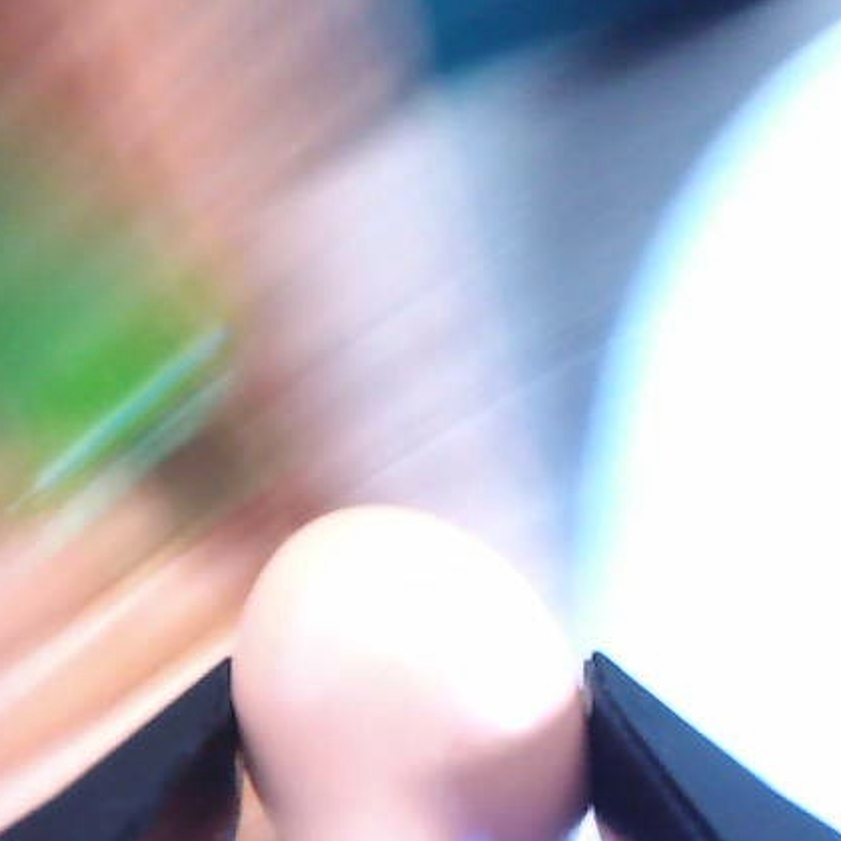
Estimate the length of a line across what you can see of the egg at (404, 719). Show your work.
Physical size ≈ 3.7 cm
Opposite edges: (253, 762), (576, 672)
Size in the image = √((576 − 253)² + (762 − 672)²) = 335 px
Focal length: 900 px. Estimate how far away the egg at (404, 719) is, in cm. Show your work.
Depth = focal length × physical size ÷ size in the image = 900 × 3.7 ÷ 335 = 9.9 cm
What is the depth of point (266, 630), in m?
0.100
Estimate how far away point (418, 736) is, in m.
0.090
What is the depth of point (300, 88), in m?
0.209
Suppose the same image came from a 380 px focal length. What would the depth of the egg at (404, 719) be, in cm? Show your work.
Depth = focal length × physical size ÷ size in the image = 380 × 3.7 ÷ 335 = 4.2 cm
